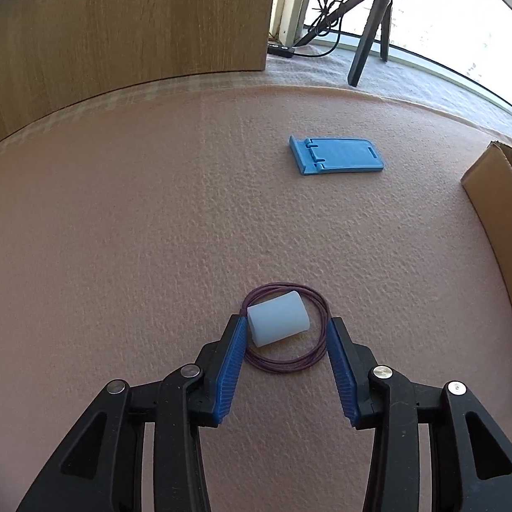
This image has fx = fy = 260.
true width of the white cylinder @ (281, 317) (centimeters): 2
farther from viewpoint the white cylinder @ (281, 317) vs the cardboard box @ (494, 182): cardboard box
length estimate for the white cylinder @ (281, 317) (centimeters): 3
